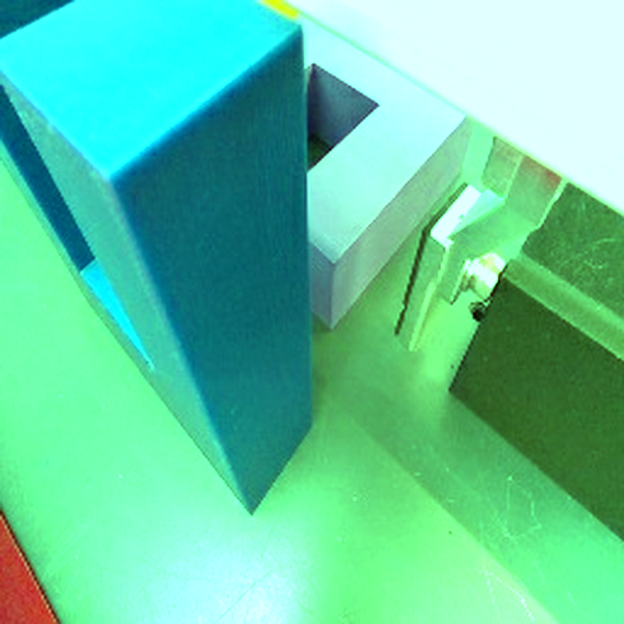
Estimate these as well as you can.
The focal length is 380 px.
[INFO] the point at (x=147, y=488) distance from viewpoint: 12.4 centimeters.
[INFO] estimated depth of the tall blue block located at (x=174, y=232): 4.8 centimeters.
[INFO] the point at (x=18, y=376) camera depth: 14.3 centimeters.
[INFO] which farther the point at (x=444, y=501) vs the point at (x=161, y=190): The point at (x=444, y=501).
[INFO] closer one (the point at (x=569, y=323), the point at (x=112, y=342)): The point at (x=569, y=323).
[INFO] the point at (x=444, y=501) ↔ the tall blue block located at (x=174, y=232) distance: 10.8 centimeters.
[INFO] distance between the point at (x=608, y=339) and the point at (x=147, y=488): 13.3 centimeters.
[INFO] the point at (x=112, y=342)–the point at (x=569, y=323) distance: 15.0 centimeters.
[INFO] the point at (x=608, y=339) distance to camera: 8.8 centimeters.
